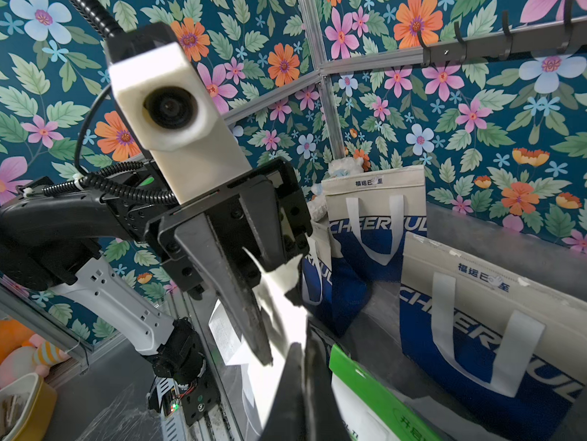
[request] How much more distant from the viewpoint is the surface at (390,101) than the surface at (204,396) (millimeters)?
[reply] Along the depth axis, the surface at (390,101) lies beyond the surface at (204,396) by 171 mm.
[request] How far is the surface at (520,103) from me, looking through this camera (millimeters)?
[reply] From where the picture was taken, the surface at (520,103) is about 477 mm away.
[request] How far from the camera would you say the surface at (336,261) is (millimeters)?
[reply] By my estimate, the surface at (336,261) is 466 mm from the camera.
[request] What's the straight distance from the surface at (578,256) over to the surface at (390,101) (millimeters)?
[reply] The vector from the surface at (578,256) to the surface at (390,101) has a length of 541 mm.
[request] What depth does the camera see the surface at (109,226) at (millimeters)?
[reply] Relative to the camera, the surface at (109,226) sits at a depth of 255 mm.
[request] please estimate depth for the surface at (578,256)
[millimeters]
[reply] Relative to the camera, the surface at (578,256) sits at a depth of 507 mm.
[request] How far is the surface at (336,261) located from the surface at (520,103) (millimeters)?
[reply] The actual distance between the surface at (336,261) and the surface at (520,103) is close to 467 mm.
